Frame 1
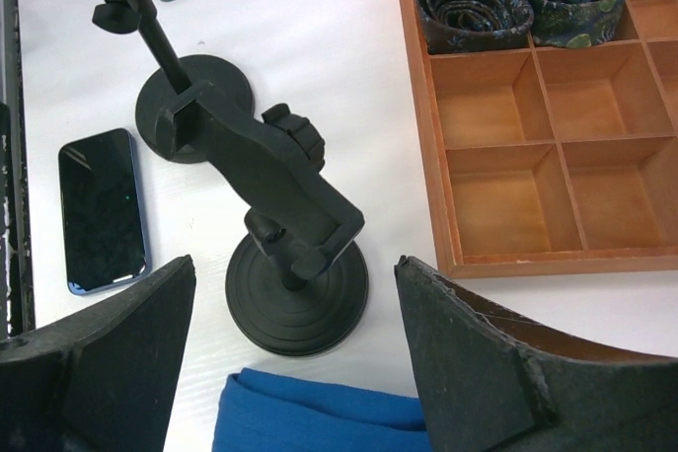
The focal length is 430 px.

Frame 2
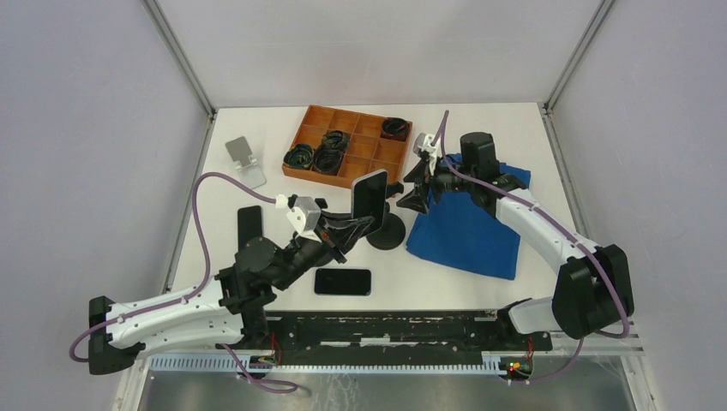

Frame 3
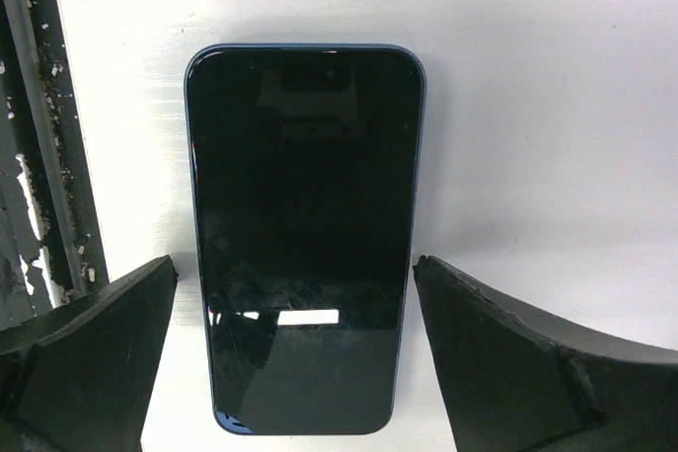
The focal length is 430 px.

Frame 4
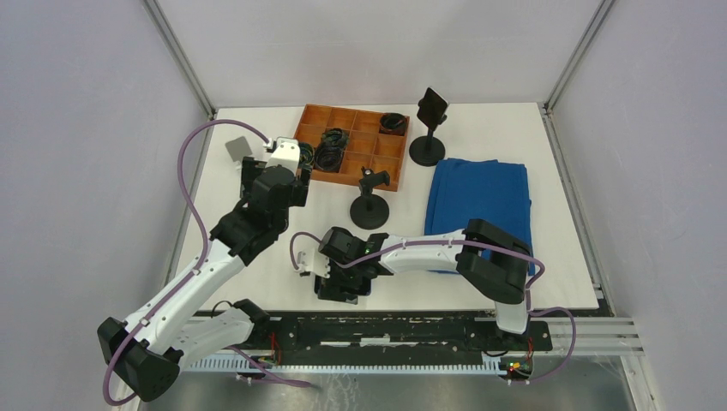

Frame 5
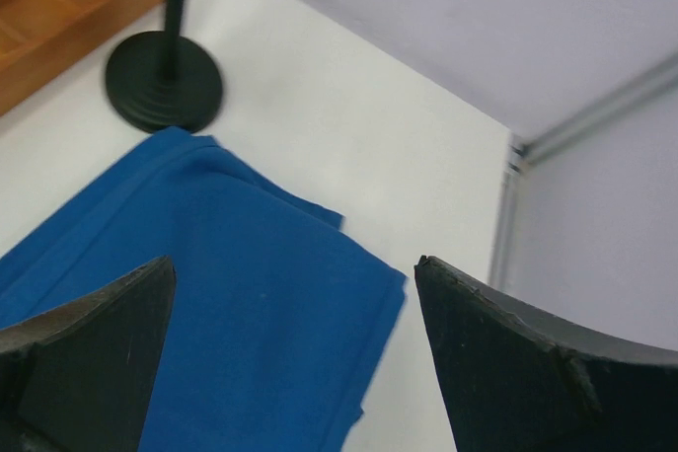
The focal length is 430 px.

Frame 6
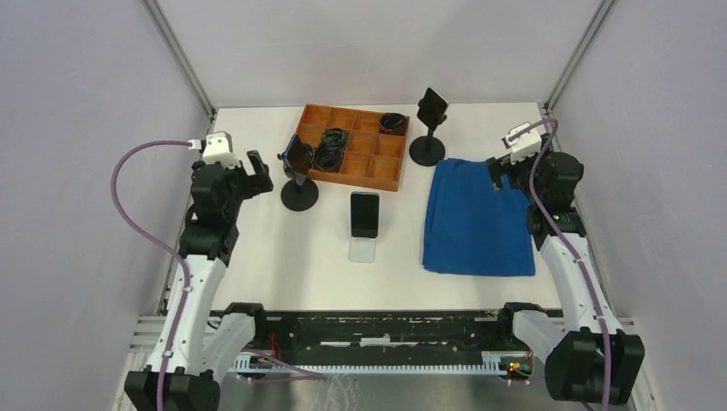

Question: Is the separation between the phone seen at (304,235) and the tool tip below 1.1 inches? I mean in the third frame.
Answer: yes

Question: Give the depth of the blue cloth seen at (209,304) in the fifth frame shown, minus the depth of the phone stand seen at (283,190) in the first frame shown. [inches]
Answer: 6.6 inches

